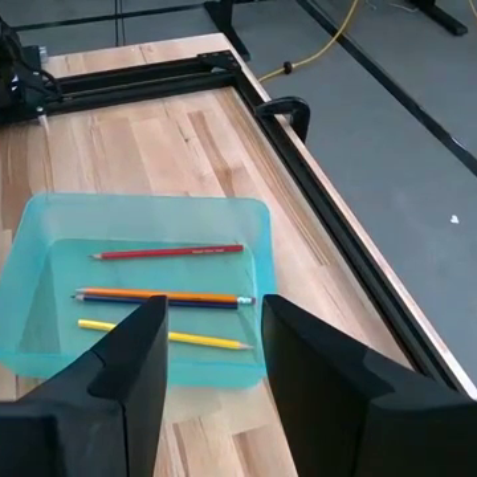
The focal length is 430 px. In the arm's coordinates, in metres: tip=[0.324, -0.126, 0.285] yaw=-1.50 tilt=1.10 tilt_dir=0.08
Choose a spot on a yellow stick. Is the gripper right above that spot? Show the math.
Yellow stick: pixel (86, 323)
Where the gripper would land: below the image
Offset right in the image: about -0.108 m
Offset up in the image: about 0.170 m
Image right, in the arm's axes = (cos(yaw), sin(yaw)) = (cos(-1.50), sin(-1.50)) = (0.071, -0.997)
Image up, in the arm's axes = (-sin(yaw), cos(yaw)) = (0.997, 0.071)
Move = offset right * image right + offset up * image up = -0.108 * (0.071, -0.997) + 0.170 * (0.997, 0.071) = (0.162, 0.120) m
Goal = tip + move = (0.324, -0.126) + (0.162, 0.120) = (0.486, -0.006) m
Length of the move = sqrt(0.162^2 + 0.120^2) = 0.202 m
Lined up (within 0.02 m)? 0.202 >= 0.02, so no
